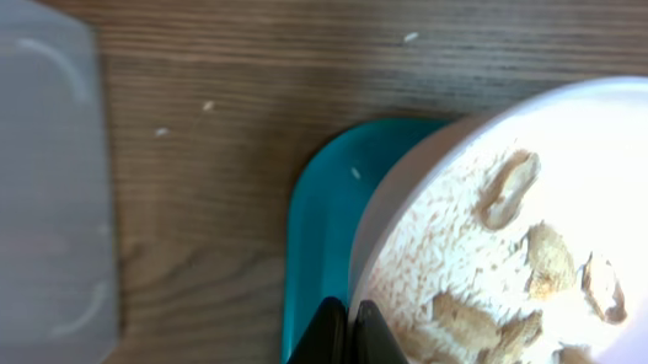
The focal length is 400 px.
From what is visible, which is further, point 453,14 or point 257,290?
point 257,290

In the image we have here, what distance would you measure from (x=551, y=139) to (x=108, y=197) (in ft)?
0.648

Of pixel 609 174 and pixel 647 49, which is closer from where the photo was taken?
pixel 609 174

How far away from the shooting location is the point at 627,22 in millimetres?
164

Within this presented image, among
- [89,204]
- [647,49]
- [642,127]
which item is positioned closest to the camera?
[642,127]

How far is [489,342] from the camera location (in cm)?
14.7

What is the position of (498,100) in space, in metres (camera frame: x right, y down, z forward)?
(0.080, -0.037, 0.176)

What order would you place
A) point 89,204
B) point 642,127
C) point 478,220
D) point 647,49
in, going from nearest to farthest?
1. point 642,127
2. point 478,220
3. point 647,49
4. point 89,204

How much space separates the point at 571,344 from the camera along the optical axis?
0.475 ft

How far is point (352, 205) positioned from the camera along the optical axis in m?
0.186

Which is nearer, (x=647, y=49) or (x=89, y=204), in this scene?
(x=647, y=49)

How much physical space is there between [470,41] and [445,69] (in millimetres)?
16

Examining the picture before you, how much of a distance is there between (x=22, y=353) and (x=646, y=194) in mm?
297

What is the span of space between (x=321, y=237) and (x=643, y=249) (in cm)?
12.4

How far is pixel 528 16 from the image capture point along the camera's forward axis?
0.552ft

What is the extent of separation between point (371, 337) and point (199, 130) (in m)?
0.149

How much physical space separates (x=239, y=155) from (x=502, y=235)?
0.399 ft

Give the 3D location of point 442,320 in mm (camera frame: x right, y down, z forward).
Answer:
(44, 51, 145)

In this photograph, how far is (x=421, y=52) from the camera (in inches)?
6.94

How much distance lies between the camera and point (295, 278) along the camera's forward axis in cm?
18.7

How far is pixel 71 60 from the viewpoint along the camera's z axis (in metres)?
0.193

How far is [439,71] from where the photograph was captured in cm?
17.7

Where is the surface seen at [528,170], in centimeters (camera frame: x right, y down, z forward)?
(6.9, -0.4, 13.1)
